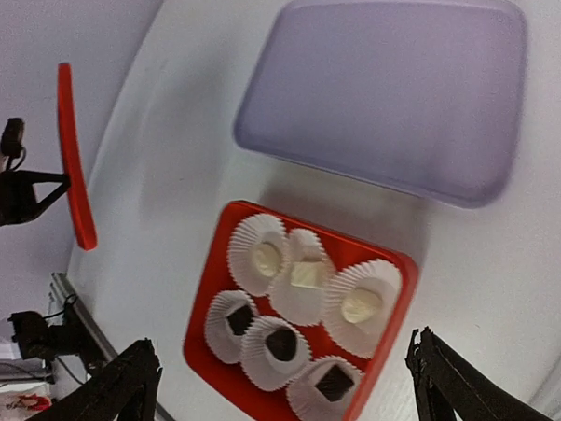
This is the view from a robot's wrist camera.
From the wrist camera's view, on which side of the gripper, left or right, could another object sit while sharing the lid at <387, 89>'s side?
right
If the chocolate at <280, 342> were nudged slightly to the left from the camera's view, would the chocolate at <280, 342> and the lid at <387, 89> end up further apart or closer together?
further apart
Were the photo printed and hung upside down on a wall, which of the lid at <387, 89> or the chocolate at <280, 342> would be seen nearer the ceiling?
the chocolate
